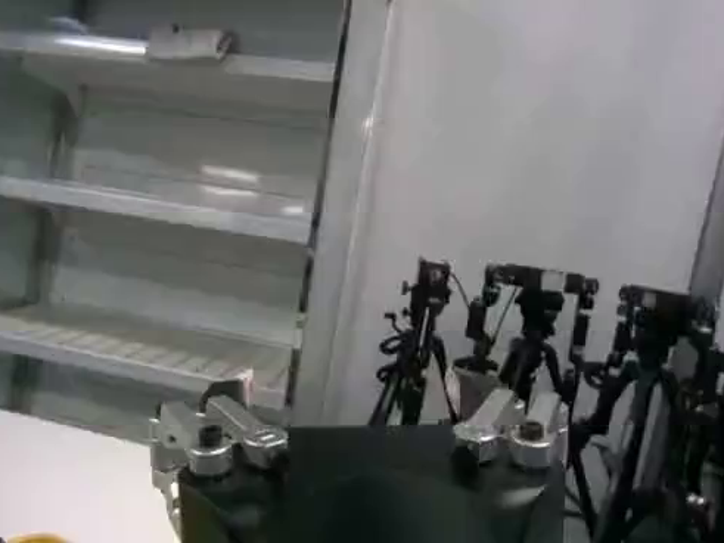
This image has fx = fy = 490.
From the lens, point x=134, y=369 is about 41.5 inches away.
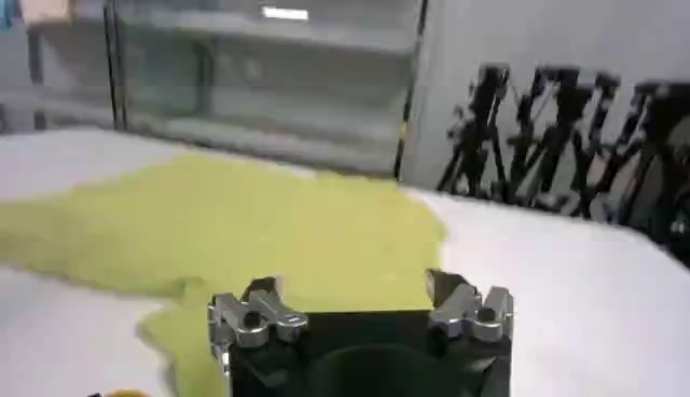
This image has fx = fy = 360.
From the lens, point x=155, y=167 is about 19.6 inches away.
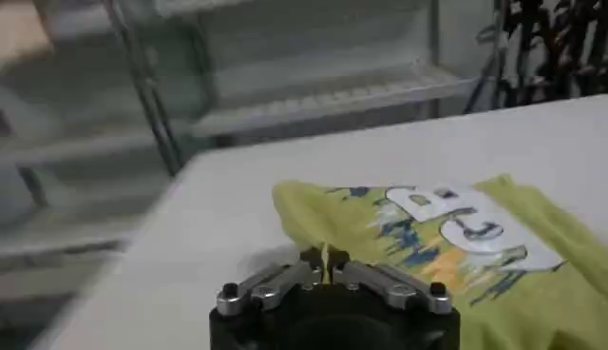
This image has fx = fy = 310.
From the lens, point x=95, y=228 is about 49.6 inches away.
